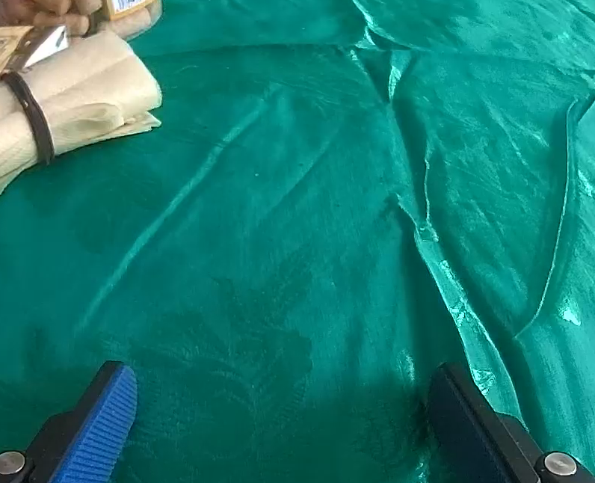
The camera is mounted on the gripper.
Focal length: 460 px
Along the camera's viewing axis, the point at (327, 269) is 14.4 cm out.
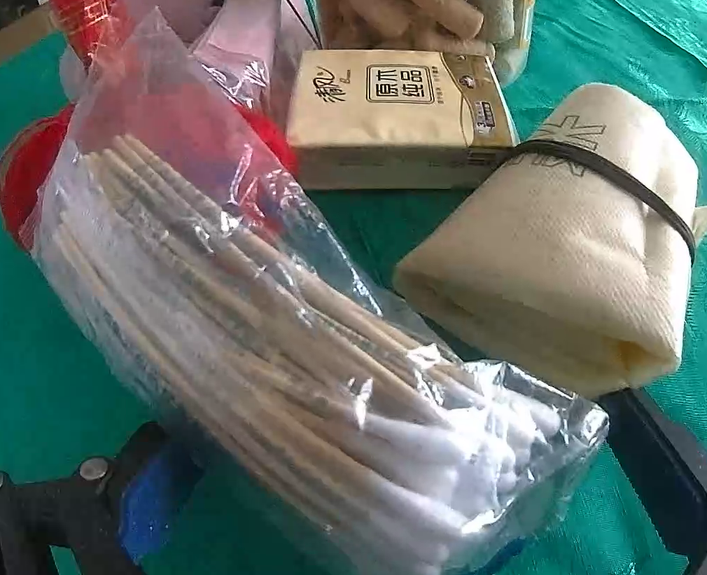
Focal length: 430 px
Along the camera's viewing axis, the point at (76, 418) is 11.2 cm out.
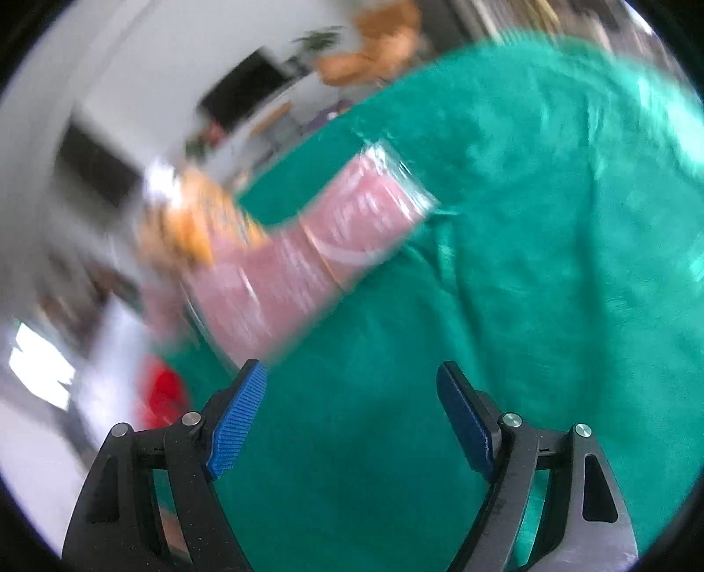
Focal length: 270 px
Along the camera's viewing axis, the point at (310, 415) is 18.5 cm out.
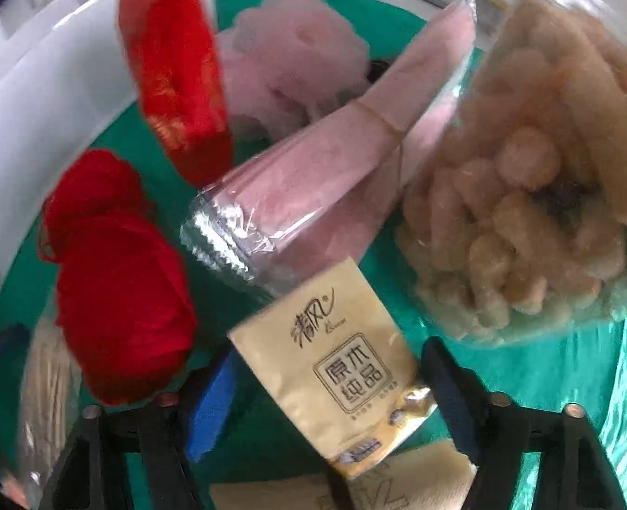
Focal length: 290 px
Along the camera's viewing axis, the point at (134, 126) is 15.5 cm out.
